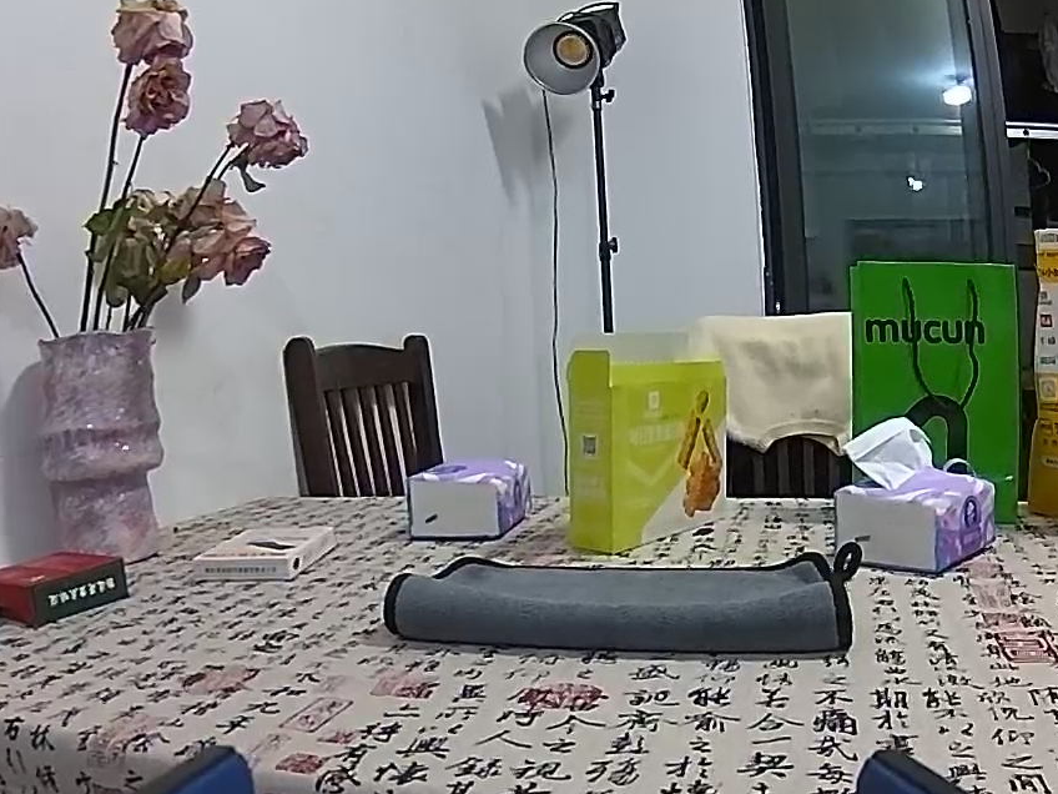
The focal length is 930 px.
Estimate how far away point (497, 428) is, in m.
2.126
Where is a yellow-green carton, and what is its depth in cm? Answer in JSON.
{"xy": [649, 411], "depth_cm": 85.2}
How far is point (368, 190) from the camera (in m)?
1.576
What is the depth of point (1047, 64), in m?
2.894
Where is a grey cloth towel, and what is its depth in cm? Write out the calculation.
Position in the image: (787, 608)
Endpoints: (384, 612), (847, 600)
Span in pixels = √((847 - 384)² + (612 - 600)²) = 463 px
True span ≈ 29.2 cm
Depth = focal length · true span / span in pixels = 930 · 29.2 / 463 = 58.7 cm
